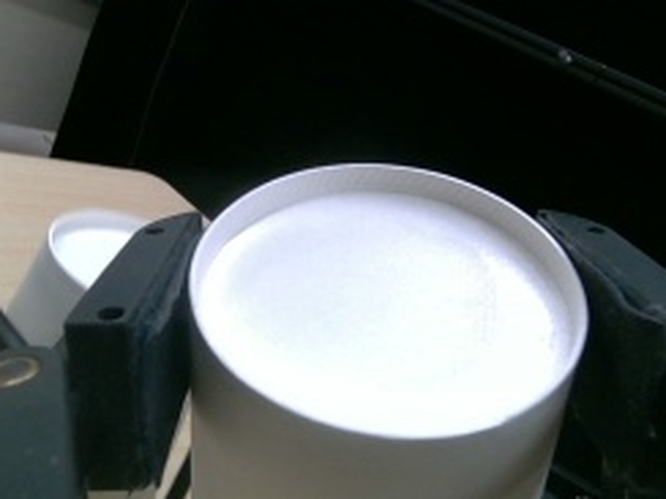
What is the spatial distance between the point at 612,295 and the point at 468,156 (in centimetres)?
110.0

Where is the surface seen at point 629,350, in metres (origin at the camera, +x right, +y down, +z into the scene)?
(0.038, 0.013, 0.077)

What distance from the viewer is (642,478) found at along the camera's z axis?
7.7cm

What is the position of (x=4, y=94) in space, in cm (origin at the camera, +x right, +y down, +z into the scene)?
(-87.3, -41.3, 151.6)

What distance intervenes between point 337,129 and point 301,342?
123.8cm

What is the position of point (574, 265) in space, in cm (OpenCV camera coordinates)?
(3.6, 0.2, 9.1)

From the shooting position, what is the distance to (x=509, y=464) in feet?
0.24

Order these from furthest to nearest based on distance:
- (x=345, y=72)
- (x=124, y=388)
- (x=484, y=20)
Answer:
(x=345, y=72)
(x=484, y=20)
(x=124, y=388)

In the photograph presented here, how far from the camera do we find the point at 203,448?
0.282 feet

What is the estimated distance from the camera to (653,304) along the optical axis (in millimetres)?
75

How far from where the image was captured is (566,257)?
90 millimetres

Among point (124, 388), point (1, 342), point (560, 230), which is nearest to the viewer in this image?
point (124, 388)

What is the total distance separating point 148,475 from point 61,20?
67.65 inches

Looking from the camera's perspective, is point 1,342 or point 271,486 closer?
point 271,486

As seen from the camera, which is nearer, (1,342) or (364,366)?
(364,366)

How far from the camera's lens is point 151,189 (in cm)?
62.2

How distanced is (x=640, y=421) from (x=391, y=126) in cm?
118.3

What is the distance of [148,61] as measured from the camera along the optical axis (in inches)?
55.64

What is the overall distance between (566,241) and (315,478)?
5.3 centimetres

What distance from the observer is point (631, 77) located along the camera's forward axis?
3.223ft

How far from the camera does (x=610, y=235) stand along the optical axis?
0.10 m

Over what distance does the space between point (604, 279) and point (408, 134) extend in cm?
115.0

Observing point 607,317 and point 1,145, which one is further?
point 1,145
